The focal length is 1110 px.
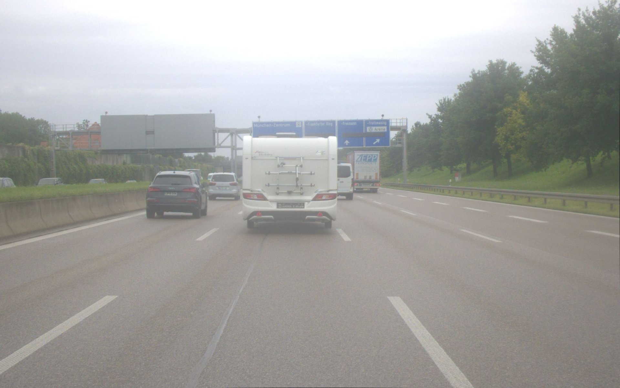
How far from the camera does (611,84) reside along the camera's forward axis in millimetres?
79259

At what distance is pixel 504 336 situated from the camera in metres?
10.8

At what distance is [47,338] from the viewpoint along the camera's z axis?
1035cm

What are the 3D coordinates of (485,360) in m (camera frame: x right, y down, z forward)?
(1.52, 1.44, 9.44)

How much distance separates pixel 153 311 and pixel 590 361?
511 centimetres

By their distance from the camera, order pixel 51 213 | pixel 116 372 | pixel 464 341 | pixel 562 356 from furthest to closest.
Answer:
pixel 51 213 → pixel 464 341 → pixel 562 356 → pixel 116 372

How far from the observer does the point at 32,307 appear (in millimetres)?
12565

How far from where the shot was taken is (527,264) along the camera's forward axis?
1931 cm

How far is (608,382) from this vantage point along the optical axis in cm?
838

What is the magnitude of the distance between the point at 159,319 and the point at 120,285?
12.8 ft

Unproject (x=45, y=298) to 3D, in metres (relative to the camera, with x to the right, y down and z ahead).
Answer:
(-3.19, 1.31, 13.45)

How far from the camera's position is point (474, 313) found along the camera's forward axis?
12.6 m

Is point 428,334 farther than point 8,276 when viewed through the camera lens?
No

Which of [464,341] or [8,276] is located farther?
[8,276]

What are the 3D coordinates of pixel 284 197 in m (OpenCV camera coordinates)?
(-0.57, 0.17, 27.14)

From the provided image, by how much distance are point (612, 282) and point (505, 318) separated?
16.1 feet

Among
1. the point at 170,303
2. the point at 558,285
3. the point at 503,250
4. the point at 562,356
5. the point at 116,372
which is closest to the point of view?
the point at 116,372

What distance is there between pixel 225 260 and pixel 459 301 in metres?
6.87

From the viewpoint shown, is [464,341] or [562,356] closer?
[562,356]

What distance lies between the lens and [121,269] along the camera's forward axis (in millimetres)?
17933

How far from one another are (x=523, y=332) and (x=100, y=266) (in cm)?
911

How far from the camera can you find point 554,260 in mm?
20150

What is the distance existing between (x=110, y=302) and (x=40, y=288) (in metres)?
1.98
